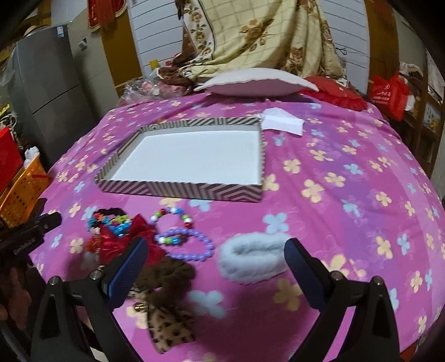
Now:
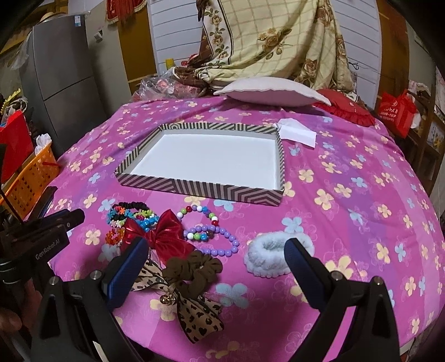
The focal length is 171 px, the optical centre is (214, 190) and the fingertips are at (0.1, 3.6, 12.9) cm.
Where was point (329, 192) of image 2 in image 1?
[319, 182]
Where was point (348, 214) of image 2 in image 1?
[341, 206]
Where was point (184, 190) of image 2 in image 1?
[160, 192]
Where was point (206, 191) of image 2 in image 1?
[180, 192]
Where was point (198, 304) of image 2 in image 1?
[169, 313]
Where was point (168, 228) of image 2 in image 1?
[139, 233]
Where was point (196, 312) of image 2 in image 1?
[164, 322]
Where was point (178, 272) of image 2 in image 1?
[147, 279]
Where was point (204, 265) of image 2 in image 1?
[174, 271]
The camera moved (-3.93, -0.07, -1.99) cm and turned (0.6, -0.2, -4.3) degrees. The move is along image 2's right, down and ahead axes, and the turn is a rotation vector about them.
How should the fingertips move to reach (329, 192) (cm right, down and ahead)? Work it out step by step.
Match in image 1: (319, 182)
Lens distortion: too large to triangulate
Depth by eye ≈ 27.3 cm
Right of the camera ≈ 22.0 cm
Down from the camera ≈ 0.4 cm
Offset = (right, down, depth) - fingertips = (22.0, 0.4, 27.3) - (0.1, 3.6, 12.9) = (21.9, -3.2, 14.4) cm
Would closing now pinch that exact spot? no
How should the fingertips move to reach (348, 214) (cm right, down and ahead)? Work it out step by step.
Match in image 1: (341, 206)
Lens distortion: too large to triangulate
Depth by eye ≈ 22.5 cm
Right of the camera ≈ 22.9 cm
Down from the camera ≈ 4.1 cm
Offset = (right, down, depth) - fingertips = (22.9, 4.1, 22.5) - (0.1, 3.6, 12.9) = (22.8, 0.5, 9.6) cm
Would closing now pinch that exact spot? no
